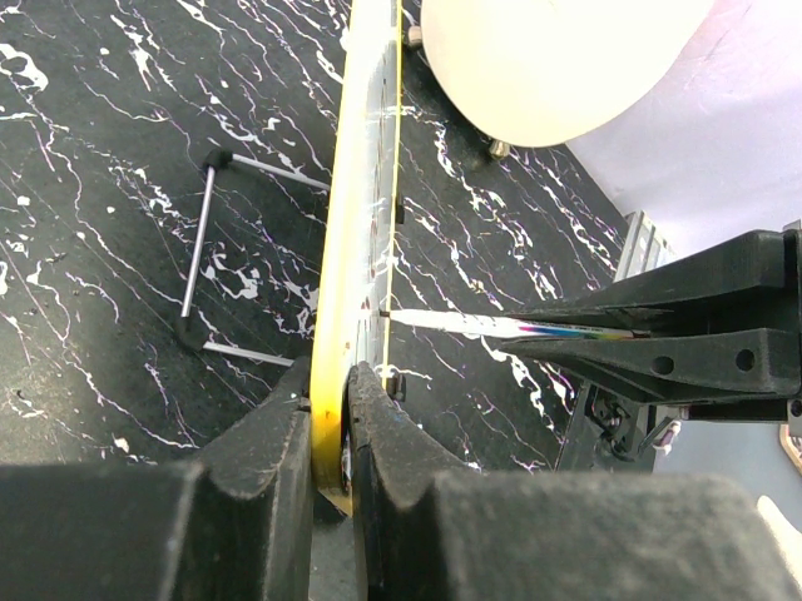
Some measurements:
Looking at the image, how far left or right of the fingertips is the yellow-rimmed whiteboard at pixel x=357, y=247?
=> 0.007m right
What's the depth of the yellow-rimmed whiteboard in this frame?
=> 0.128m
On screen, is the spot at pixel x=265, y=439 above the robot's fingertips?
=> no
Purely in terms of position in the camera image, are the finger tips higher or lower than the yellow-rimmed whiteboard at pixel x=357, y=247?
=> lower
